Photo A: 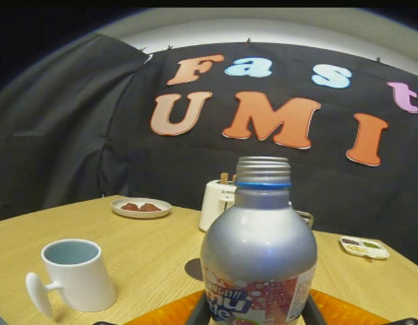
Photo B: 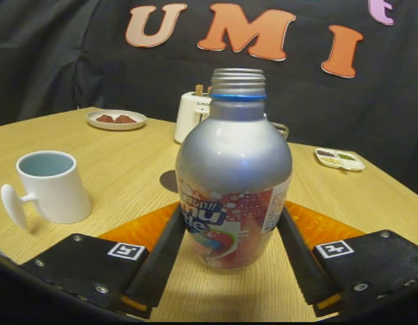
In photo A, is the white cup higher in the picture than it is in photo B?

no

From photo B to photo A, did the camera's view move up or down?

up

